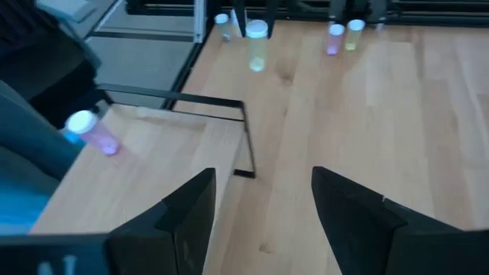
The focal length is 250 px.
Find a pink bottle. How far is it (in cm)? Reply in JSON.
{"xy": [84, 124], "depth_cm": 25.4}
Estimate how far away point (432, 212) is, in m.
0.35
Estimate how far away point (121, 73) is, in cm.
177.5
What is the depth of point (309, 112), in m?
0.47
